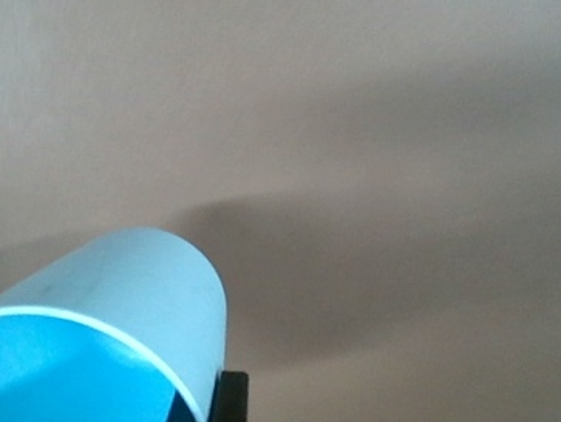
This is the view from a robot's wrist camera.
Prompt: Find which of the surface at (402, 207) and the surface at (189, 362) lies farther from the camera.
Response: the surface at (402, 207)

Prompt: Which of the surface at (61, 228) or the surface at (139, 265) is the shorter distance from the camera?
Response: the surface at (139, 265)

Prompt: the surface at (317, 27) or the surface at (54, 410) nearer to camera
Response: the surface at (54, 410)

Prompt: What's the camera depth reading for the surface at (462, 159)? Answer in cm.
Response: around 27.4 cm

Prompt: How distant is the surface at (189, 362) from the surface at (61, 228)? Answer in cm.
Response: around 15.1 cm

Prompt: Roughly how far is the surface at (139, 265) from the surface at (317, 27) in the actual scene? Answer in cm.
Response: around 13.9 cm

